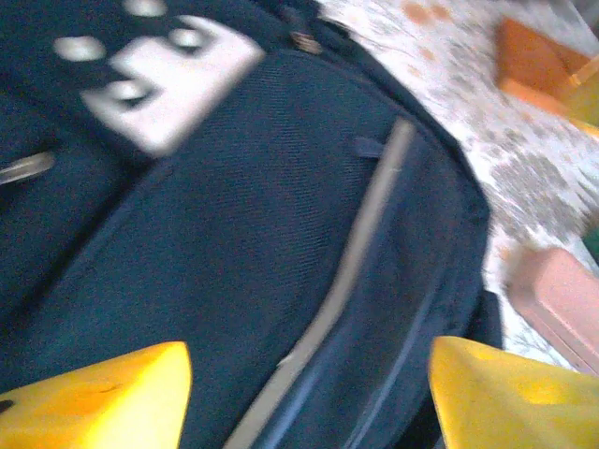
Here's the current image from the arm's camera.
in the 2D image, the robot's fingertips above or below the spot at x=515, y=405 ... Above.
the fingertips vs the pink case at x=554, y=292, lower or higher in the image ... Lower.
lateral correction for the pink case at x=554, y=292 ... Right.
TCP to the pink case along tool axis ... 174 millimetres.
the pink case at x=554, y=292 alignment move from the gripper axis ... Right: 205 millimetres and down: 108 millimetres.
